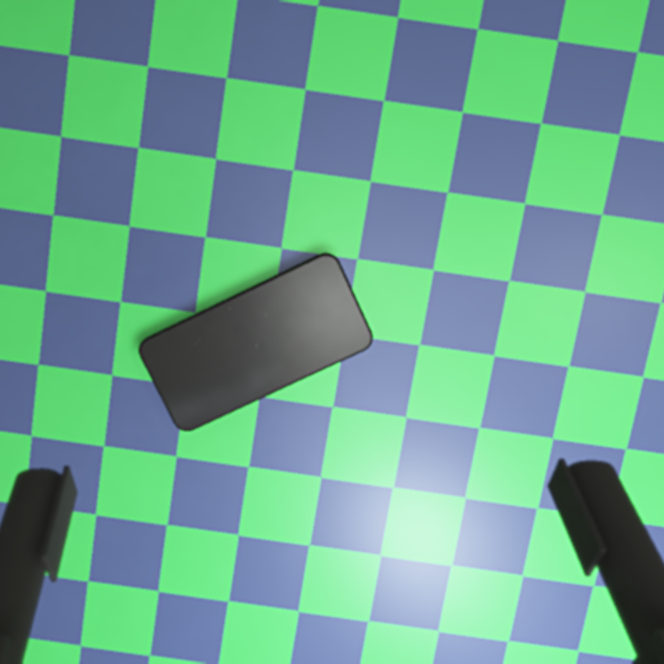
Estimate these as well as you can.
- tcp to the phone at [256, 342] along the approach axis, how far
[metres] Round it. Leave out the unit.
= 0.23
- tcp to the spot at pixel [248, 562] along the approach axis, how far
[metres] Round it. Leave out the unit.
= 0.16
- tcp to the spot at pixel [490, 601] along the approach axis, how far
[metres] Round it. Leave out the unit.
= 0.14
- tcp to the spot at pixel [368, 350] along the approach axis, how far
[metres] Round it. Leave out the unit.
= 0.23
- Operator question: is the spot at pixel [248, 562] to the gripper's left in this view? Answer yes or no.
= Yes.
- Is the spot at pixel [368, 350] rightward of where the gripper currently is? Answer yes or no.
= Yes.
